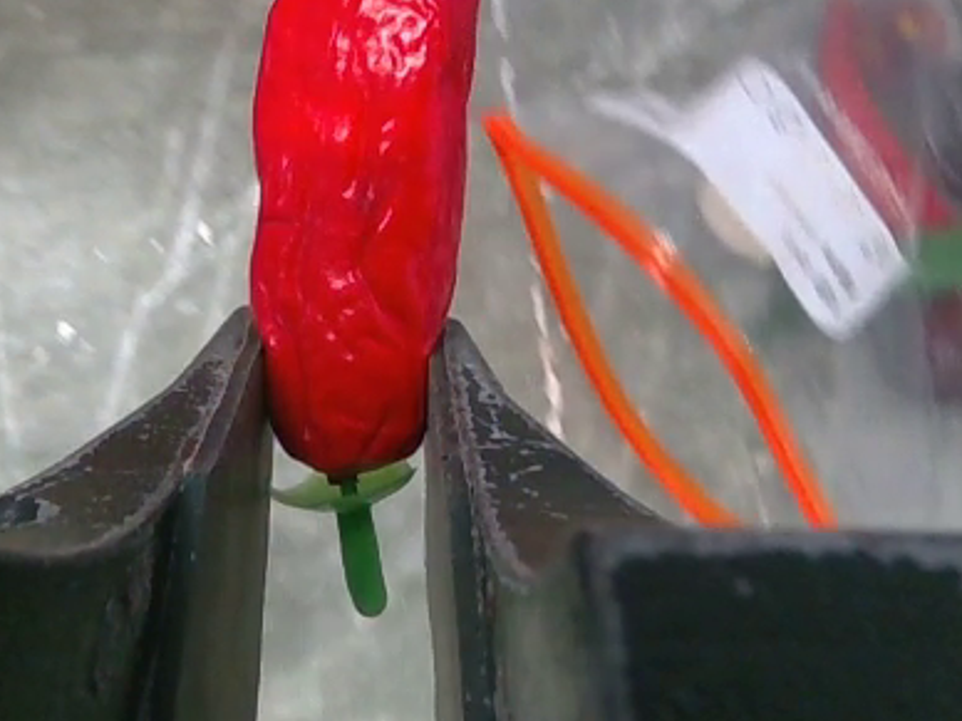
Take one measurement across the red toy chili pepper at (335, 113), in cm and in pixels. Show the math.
True span: about 2.9 cm
Opposite edges: (254, 106), (463, 126)
Span in pixels = sqrt((463 - 254)^2 + (126 - 106)^2) = 210 px
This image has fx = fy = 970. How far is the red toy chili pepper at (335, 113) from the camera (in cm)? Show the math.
Depth = focal length * true span / span in pixels = 970 * 2.9 / 210 = 13.4 cm
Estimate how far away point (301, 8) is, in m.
0.13
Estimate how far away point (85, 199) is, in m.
0.40
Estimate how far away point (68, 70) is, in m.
0.41
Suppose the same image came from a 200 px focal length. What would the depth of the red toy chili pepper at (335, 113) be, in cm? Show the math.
Depth = focal length * true span / span in pixels = 200 * 2.9 / 210 = 2.8 cm
